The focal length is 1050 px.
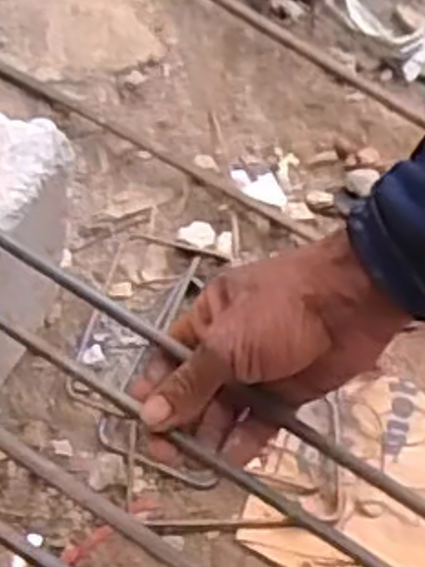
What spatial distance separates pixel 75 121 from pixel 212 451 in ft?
1.250

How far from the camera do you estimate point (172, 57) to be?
0.859 metres

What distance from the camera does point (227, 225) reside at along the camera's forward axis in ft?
2.639

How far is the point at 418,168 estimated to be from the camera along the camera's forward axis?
1.449 feet

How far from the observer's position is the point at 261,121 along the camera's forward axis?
850 mm

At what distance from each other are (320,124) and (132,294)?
8.27 inches

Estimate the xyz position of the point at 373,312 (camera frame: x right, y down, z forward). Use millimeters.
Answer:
(70, 13, 471)

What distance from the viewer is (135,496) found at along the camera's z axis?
700 millimetres

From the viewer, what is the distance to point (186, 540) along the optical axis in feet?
2.269

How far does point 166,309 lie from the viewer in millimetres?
768

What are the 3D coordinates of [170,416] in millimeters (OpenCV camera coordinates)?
(-20, 65, 507)

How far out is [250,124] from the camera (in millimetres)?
850

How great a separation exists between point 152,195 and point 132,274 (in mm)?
68

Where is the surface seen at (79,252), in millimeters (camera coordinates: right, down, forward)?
(-99, -23, 781)

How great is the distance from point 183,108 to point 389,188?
42.4 centimetres

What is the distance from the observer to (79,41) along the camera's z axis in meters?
0.847
